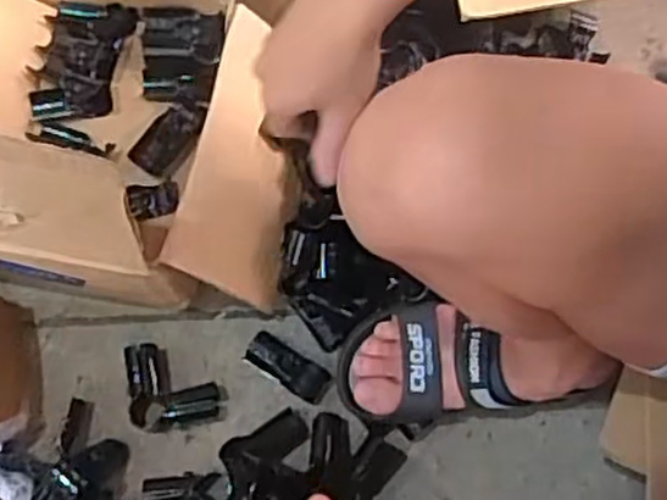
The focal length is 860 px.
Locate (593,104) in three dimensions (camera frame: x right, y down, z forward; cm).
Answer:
(14.4, -8.1, 47.6)

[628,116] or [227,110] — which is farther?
[227,110]

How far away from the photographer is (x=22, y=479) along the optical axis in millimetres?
763

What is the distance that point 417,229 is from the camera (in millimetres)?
428

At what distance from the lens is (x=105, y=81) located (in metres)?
0.841

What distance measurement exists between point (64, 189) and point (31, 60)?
0.841 feet

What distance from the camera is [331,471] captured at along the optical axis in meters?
0.783

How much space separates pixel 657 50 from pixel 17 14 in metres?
0.673

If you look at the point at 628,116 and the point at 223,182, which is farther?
the point at 223,182

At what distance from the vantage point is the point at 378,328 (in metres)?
0.785

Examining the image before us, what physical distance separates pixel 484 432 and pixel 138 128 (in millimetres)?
441

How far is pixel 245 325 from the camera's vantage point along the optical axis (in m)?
0.851

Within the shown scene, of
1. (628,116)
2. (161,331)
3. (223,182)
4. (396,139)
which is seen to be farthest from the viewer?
(161,331)

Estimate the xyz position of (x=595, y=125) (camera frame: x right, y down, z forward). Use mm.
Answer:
(143, -68, 467)

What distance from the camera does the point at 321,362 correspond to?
838mm

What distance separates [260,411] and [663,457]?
0.356 metres

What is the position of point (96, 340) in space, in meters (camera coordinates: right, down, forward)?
(-0.234, 0.090, 0.845)

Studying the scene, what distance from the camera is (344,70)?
0.574 metres

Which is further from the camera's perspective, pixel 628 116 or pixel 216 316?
pixel 216 316

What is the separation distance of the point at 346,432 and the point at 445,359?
118 millimetres

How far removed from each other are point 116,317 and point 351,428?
258 millimetres

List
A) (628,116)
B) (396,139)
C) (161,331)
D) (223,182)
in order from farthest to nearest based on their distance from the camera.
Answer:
1. (161,331)
2. (223,182)
3. (628,116)
4. (396,139)

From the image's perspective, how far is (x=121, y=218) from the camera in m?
0.659
